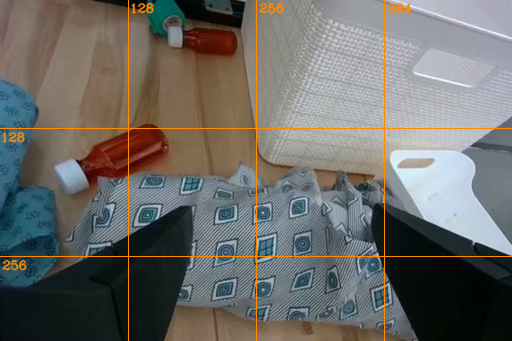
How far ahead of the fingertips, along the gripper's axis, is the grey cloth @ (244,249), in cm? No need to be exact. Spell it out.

Ten centimetres.

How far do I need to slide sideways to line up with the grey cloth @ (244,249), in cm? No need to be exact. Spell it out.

Two centimetres to the left.

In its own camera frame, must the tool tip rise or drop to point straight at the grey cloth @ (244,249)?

Down.

